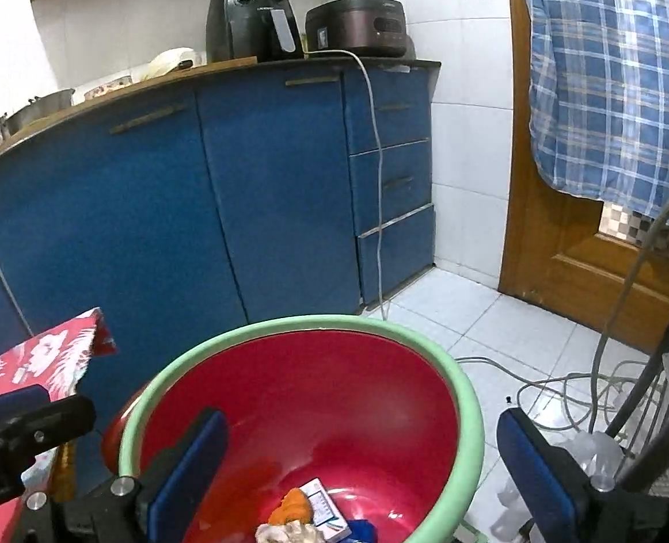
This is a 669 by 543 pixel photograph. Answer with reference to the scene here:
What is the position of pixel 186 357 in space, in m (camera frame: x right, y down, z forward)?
(-0.126, 0.069, 0.273)

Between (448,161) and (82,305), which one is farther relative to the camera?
(448,161)

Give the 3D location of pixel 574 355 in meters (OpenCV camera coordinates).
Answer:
(0.699, 0.229, 0.836)

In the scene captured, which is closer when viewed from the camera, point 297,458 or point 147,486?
point 147,486

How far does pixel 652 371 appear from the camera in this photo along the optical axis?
221 millimetres

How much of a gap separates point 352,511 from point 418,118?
1.057m

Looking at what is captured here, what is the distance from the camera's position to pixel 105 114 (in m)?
0.479

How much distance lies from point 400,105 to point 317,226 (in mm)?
447

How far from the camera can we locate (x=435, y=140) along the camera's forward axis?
3.632 ft

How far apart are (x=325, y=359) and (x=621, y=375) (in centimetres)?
94.5

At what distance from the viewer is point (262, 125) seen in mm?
704

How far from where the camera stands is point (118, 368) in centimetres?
62.3

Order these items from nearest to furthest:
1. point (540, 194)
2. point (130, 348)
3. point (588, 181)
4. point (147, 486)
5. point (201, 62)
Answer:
point (147, 486) < point (130, 348) < point (588, 181) < point (201, 62) < point (540, 194)

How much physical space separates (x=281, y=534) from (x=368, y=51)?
107.0 centimetres

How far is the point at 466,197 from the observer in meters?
1.117

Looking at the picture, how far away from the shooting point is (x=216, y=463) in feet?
0.305

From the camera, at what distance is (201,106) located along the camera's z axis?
0.600m

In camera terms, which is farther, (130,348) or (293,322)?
(130,348)

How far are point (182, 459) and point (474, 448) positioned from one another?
0.145 m

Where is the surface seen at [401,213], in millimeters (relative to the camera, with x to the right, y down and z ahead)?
(212, -190, 1115)

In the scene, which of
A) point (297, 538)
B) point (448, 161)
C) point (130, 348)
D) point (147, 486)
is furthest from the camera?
point (448, 161)

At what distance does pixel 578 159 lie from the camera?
0.726 m

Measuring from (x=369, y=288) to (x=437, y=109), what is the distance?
64.0 cm
